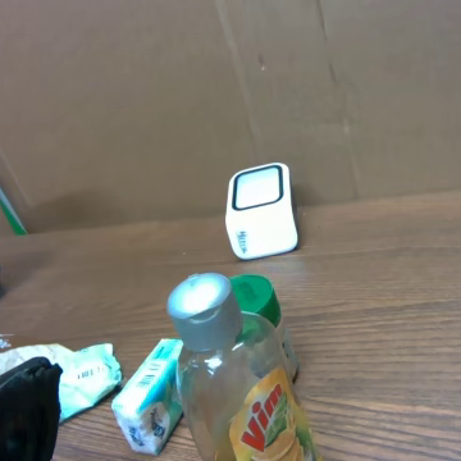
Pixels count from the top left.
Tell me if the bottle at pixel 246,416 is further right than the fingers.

No

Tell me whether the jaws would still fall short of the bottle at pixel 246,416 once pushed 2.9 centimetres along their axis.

Yes

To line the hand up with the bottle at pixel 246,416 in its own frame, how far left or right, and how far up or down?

Left 1.7 centimetres / down 9.2 centimetres

